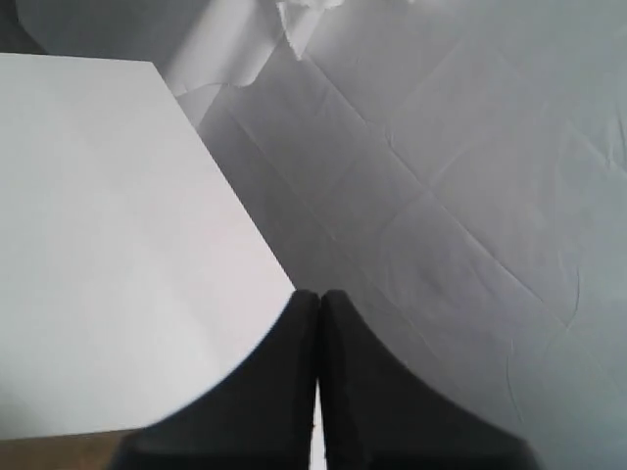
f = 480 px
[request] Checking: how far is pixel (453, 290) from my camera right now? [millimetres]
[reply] 938 millimeters.
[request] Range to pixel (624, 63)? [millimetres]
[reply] 679 millimeters.
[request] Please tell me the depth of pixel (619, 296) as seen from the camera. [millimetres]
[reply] 768 millimeters.
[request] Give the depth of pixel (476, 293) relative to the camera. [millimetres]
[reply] 912 millimeters.
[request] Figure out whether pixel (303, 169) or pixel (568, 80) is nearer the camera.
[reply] Pixel (568, 80).
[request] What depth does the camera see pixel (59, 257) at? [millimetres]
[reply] 551 millimeters.
